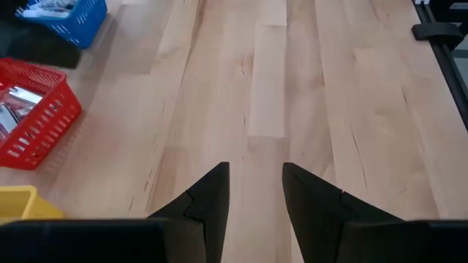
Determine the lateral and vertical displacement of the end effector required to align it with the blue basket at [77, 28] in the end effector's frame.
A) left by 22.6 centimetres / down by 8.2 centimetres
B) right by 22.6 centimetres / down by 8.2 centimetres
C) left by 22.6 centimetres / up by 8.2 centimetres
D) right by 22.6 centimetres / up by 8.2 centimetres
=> C)
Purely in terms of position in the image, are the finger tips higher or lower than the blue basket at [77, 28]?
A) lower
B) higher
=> A)
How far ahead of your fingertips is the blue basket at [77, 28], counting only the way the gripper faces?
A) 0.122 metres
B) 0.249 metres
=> B)
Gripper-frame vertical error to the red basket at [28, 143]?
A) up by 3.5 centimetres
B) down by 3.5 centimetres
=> B)
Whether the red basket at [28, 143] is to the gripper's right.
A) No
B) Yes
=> A)
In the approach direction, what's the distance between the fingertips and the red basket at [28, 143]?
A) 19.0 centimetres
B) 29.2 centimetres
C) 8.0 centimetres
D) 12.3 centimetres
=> D)
